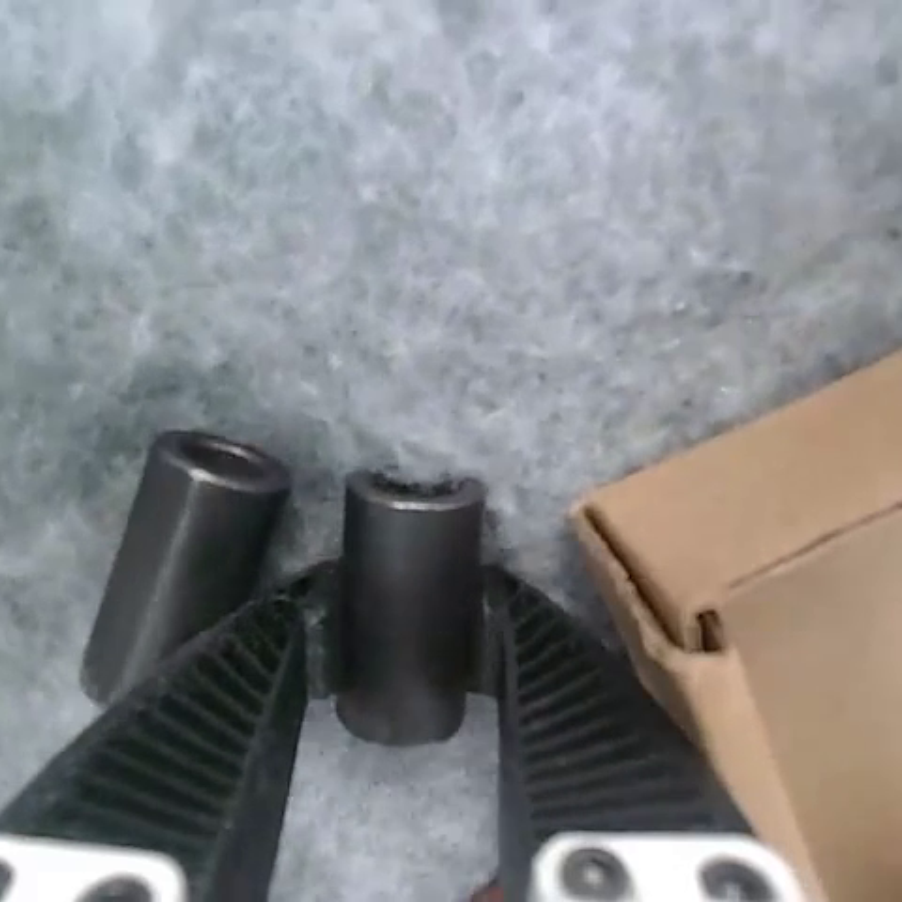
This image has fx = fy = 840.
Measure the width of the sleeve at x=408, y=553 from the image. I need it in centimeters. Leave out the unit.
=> 2.1
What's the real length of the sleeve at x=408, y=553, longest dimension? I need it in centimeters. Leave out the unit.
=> 3.8
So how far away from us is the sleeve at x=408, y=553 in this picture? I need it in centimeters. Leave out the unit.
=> 11.1
